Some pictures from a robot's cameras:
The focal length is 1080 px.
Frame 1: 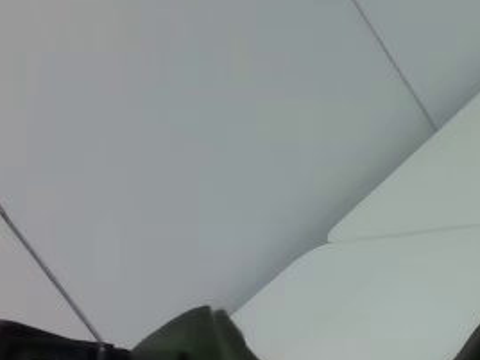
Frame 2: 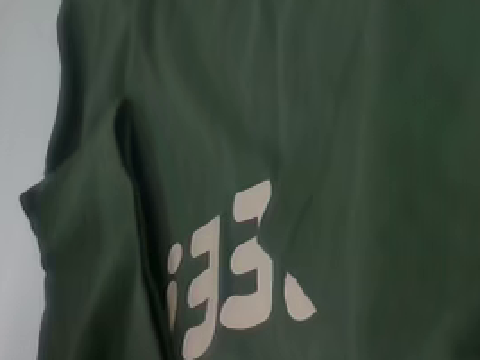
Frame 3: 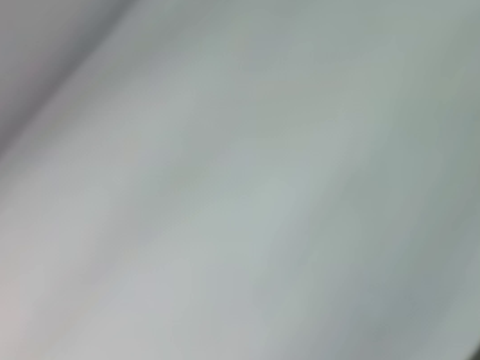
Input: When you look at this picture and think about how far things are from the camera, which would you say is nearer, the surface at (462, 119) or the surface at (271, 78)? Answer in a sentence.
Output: Looking at the surface at (462, 119) and the surface at (271, 78), the camera sits closer to the surface at (462, 119).
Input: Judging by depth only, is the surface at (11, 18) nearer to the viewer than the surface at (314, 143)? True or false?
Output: false
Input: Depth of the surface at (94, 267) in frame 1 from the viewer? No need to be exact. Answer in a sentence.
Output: The camera's distance to the surface at (94, 267) in frame 1 comes out to 93 cm.
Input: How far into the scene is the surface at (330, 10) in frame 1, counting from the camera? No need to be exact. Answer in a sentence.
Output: Measured from the camera, the surface at (330, 10) in frame 1 is 104 cm away.
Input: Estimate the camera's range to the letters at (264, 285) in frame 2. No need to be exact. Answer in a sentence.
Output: Looking through the camera, the letters at (264, 285) in frame 2 is about 39 cm away.
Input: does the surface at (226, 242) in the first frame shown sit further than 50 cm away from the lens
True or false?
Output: true
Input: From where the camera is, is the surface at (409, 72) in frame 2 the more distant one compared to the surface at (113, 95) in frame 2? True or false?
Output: false
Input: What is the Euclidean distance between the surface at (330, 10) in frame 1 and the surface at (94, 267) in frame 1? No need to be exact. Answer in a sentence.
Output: The straight-line distance between the surface at (330, 10) in frame 1 and the surface at (94, 267) in frame 1 is 33 cm.
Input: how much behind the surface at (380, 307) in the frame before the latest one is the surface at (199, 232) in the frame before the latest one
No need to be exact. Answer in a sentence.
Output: The depth of the surface at (199, 232) in the frame before the latest one minus the depth of the surface at (380, 307) in the frame before the latest one comes out to 15 cm.
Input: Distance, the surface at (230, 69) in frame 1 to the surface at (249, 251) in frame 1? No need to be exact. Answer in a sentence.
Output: The distance separating the surface at (230, 69) in frame 1 and the surface at (249, 251) in frame 1 is roughly 17 cm.
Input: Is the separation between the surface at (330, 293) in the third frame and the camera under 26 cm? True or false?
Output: false
